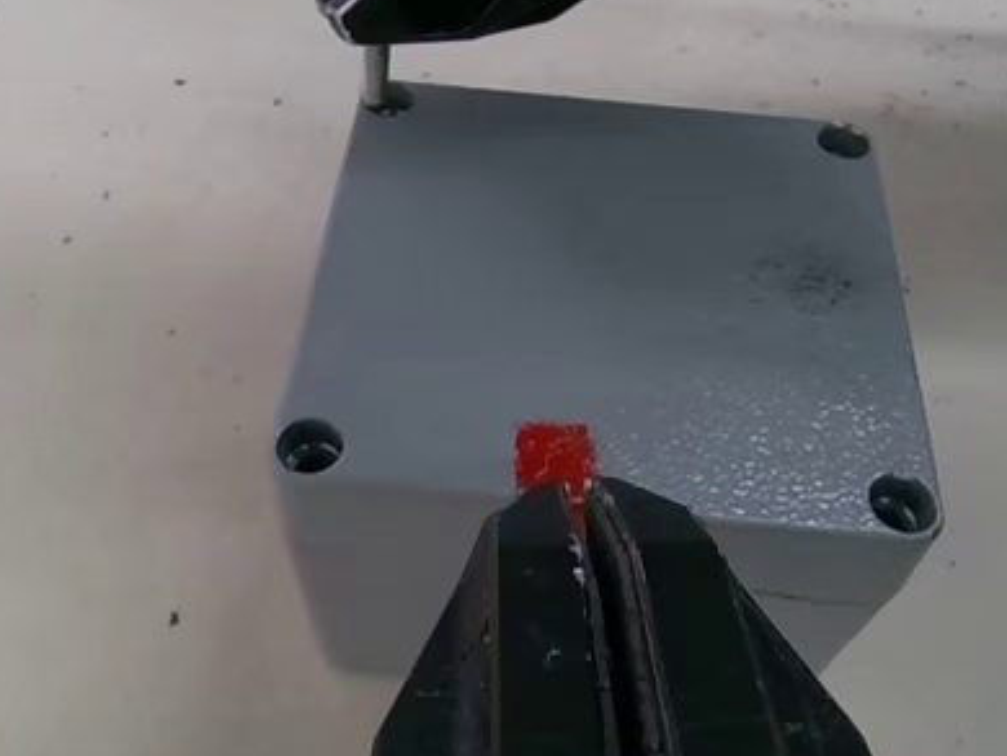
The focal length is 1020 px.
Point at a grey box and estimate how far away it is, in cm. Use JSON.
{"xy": [667, 279], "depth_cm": 12.8}
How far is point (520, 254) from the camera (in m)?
0.130
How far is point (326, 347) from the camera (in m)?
0.120
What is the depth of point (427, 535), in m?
0.117
